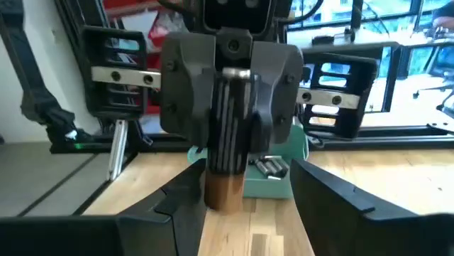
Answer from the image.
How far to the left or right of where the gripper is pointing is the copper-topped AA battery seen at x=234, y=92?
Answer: 1.0 centimeters left.
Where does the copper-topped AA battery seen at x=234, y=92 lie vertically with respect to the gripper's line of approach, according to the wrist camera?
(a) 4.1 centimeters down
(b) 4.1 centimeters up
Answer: b
